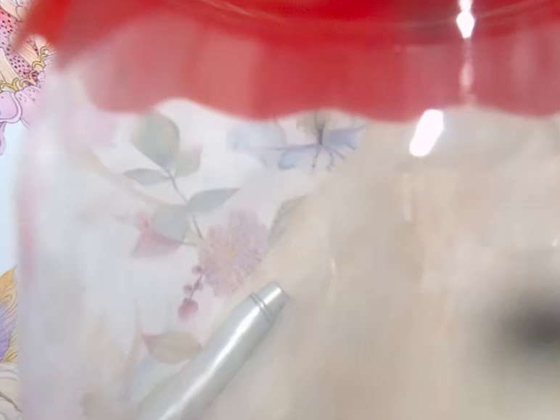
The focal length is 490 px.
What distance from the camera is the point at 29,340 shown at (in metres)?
0.415

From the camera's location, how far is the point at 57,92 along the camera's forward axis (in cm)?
40.4

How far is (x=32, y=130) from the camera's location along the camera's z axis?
421 millimetres

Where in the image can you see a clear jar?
[371, 271]

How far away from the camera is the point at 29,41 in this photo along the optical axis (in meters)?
0.416

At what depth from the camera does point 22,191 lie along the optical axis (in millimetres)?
420
